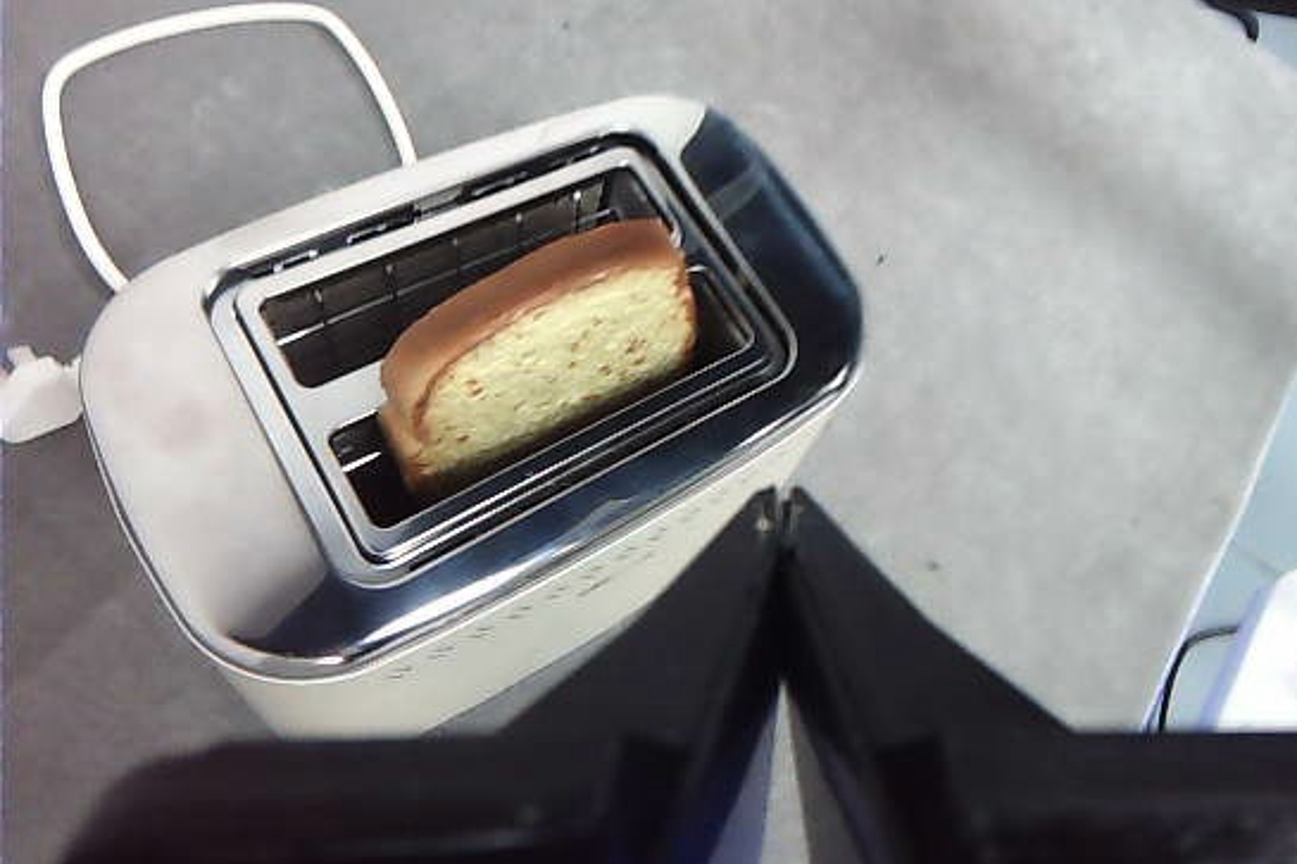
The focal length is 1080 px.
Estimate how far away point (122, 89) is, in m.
0.58
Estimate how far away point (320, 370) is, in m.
0.39
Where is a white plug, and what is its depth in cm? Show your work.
Pixel: (39, 389)
Opposite edges: (41, 358), (41, 434)
Span in the image = 434 - 358 = 76 px
Actual span ≈ 3.5 cm
Depth = focal length · actual span / span in the image = 1080 · 3.5 / 76 = 49.7 cm
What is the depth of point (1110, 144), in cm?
75.1
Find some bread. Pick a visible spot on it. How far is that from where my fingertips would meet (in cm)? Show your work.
Where the fingertips would meet: pixel (788, 566), depth ≈ 12.3 cm
Bread: pixel (584, 322), depth ≈ 35.6 cm
Forward = object depth - fingertip depth = 35.6 - 12.3 = 23.3 cm
Right of the fingertips ≈ -6.5 cm
Down from the fingertips ≈ -2.4 cm
Straight-line distance = √(forward² + right² + down²) = √(23.3² + (-6.5)² + (-2.4)²) = 24.3 cm
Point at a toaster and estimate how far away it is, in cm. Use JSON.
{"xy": [362, 608], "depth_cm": 31.4}
